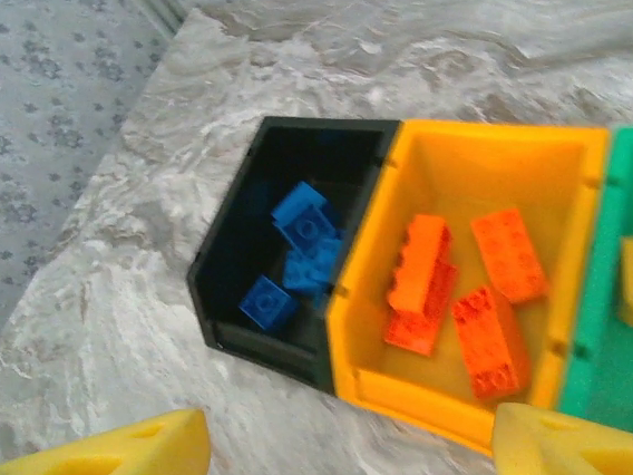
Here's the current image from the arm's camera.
Hit the orange brick at (x=514, y=268) sideways toward the nearest side edge of the frame. Which way is that, right or left? right
Would a robot that believes the blue brick at (x=269, y=306) is further left than the orange brick at (x=514, y=268) in this view be mistaken? no
